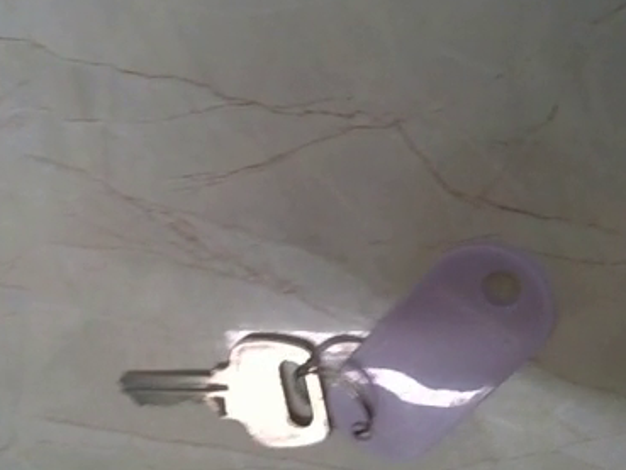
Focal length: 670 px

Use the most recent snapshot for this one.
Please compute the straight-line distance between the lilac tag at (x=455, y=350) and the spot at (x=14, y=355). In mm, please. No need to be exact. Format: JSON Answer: {"result_mm": 114}
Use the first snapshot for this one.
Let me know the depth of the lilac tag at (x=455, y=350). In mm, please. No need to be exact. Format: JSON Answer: {"result_mm": 116}
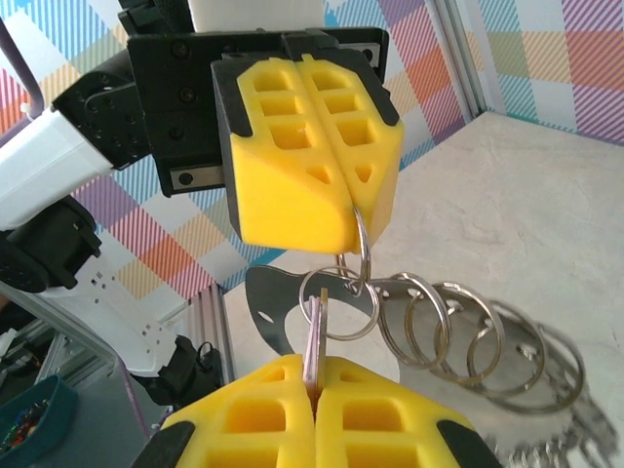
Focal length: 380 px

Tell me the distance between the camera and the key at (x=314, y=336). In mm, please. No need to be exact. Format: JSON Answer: {"result_mm": 81}
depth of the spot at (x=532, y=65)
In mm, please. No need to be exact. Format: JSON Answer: {"result_mm": 664}
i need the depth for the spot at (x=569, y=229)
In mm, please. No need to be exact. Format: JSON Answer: {"result_mm": 520}
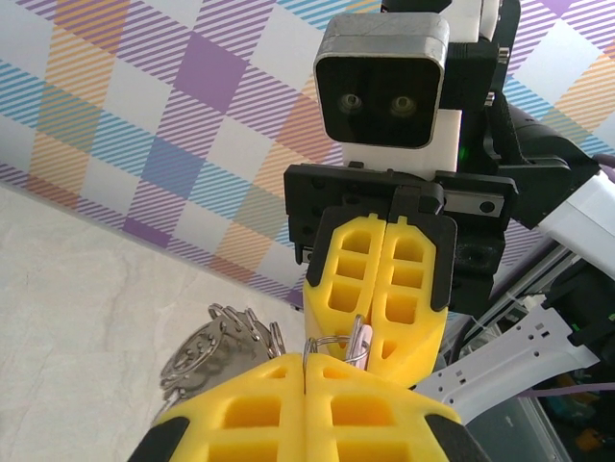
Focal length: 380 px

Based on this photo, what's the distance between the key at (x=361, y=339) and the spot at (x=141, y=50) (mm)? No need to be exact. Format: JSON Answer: {"result_mm": 584}
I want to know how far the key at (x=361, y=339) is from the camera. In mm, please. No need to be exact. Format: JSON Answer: {"result_mm": 116}
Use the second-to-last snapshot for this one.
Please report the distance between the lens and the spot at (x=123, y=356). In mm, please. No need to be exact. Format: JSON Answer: {"result_mm": 502}
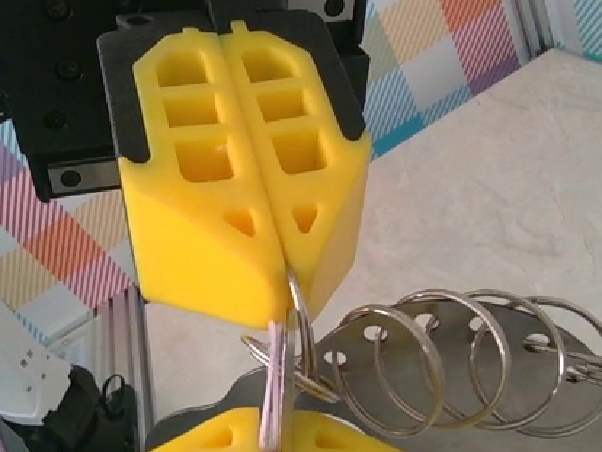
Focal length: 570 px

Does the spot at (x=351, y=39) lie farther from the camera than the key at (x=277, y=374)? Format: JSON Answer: {"result": true}
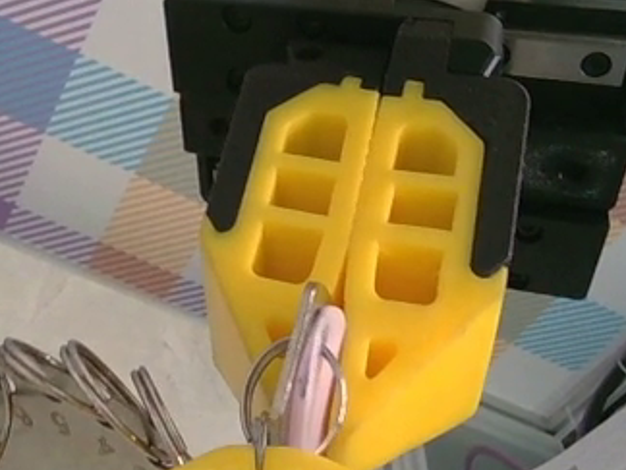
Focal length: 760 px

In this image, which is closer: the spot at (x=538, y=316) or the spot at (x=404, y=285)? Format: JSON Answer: {"result": "spot at (x=404, y=285)"}
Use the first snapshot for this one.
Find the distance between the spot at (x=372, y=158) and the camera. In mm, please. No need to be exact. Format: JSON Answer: {"result_mm": 113}
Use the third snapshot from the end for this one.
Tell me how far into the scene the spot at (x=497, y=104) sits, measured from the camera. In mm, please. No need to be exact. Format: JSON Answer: {"result_mm": 213}
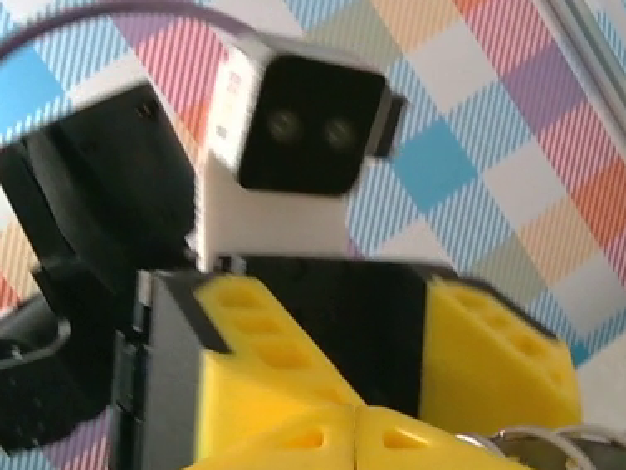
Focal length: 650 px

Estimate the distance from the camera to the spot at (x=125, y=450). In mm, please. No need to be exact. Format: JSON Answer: {"result_mm": 179}
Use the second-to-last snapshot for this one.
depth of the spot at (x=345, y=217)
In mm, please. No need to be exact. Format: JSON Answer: {"result_mm": 125}
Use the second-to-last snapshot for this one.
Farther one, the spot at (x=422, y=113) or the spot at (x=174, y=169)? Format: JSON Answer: {"result": "spot at (x=174, y=169)"}
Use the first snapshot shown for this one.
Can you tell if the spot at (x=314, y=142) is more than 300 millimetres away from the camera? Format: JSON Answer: {"result": false}
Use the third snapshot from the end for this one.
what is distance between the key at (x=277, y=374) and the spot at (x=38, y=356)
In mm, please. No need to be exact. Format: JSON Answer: {"result_mm": 517}
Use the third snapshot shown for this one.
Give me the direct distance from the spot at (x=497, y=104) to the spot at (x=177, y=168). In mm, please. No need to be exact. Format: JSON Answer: {"result_mm": 547}
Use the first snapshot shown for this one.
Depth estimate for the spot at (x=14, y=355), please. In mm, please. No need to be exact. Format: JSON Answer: {"result_mm": 166}
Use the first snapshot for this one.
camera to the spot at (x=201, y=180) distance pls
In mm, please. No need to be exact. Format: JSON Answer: {"result_mm": 127}
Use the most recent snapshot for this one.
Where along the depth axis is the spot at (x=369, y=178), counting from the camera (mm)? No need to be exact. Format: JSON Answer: {"result_mm": 785}
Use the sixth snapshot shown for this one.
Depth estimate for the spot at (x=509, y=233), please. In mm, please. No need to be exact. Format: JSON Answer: {"result_mm": 816}
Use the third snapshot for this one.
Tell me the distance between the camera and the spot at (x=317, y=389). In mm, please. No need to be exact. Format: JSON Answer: {"result_mm": 72}
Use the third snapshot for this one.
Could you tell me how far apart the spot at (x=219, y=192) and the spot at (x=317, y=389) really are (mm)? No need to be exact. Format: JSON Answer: {"result_mm": 629}
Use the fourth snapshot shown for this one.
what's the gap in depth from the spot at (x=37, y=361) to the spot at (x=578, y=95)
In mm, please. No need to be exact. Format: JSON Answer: {"result_mm": 220}
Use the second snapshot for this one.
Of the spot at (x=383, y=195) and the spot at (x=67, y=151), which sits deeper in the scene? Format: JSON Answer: {"result": "spot at (x=67, y=151)"}
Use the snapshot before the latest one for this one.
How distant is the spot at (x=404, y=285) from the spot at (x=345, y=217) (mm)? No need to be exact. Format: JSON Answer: {"result_mm": 15}
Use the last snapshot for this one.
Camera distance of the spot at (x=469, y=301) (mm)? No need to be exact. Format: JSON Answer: {"result_mm": 191}
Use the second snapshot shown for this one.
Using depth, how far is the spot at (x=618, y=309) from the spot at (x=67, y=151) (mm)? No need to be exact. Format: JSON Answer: {"result_mm": 553}
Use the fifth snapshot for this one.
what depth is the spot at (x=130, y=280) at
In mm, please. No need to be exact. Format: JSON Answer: {"result_mm": 771}
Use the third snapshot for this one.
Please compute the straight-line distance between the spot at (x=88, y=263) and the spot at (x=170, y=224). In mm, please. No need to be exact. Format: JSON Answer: {"result_mm": 175}
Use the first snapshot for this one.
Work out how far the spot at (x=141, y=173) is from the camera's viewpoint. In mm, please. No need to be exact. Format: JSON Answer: {"result_mm": 133}
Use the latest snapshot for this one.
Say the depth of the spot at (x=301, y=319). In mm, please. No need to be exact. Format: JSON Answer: {"result_mm": 194}
